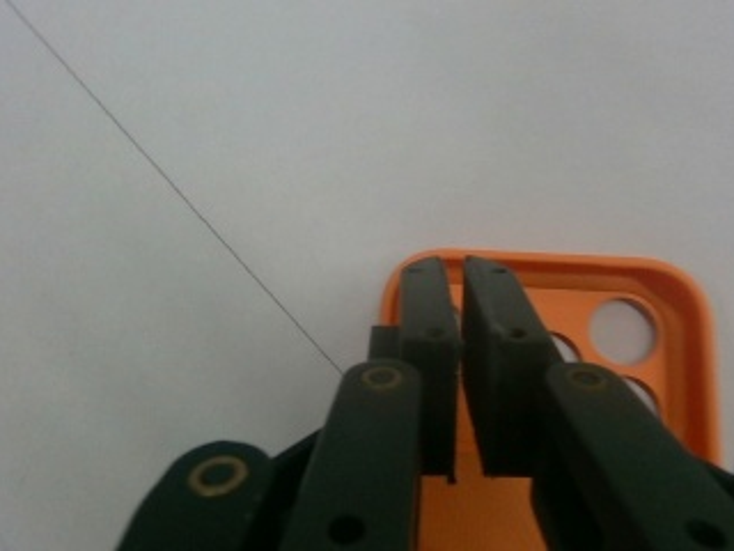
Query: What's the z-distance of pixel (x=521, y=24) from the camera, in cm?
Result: 14.7 centimeters
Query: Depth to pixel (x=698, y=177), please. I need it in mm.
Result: 126 millimeters
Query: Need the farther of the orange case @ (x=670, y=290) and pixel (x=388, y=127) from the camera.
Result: Pixel (x=388, y=127)
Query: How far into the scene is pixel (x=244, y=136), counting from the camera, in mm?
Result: 153 millimeters
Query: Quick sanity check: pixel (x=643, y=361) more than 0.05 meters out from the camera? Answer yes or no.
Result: Yes
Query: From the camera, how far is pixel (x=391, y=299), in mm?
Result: 132 millimeters
